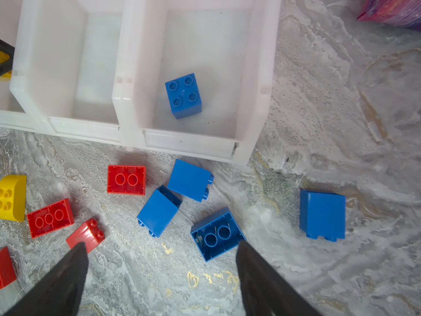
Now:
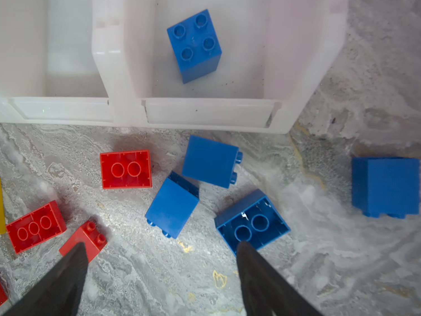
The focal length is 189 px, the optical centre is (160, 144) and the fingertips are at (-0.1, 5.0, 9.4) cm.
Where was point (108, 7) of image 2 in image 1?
[125, 70]
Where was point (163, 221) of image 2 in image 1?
[150, 222]
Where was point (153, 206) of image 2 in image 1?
[143, 211]
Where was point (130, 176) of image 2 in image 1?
[129, 185]
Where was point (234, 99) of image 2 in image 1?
[207, 136]
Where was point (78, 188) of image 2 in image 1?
[87, 191]
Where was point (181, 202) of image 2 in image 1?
[165, 209]
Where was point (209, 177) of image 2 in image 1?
[187, 192]
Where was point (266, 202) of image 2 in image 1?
[229, 216]
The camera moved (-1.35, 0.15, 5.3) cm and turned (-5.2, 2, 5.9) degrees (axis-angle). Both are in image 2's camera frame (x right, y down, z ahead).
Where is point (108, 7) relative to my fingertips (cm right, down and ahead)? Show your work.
In image 1: (125, 70)
Lens distortion: small
Corrected for the turn = (125, 70) rotated by (5.2, -2, -5.9) degrees = (108, 53)
Shift in y = 53 - 7 = 46 px
Pixels from centre = 53 - 144 = -91 px
Depth = (focal length · move down - pixels from centre · move ahead) / shift = (189 · 0.15 - (-91) · 5.3) / 46 = (28.35 - (-482.3)) / 46 = 510.65 / 46 = 11.1 cm
Right of the camera ≈ -3.0 cm
Down from the camera ≈ -7.6 cm
Offset = (right, down, depth) - fingertips = (-3.0, -7.6, 11.1) - (-0.1, 5.0, 9.4) = (-2.9, -12.6, 1.7) cm
Between the fingers? no
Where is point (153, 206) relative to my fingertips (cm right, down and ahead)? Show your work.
In image 1: (143, 211)
Lens distortion: small, but non-square pixels can throw off triangulation
Depth by eye ≈ 16.0 cm
Right of the camera ≈ -0.6 cm
Down from the camera ≈ 4.9 cm
Offset = (right, down, depth) - fingertips = (-0.6, 4.9, 16.0) - (-0.1, 5.0, 9.4) = (-0.5, -0.1, 6.6) cm
Between the fingers? no
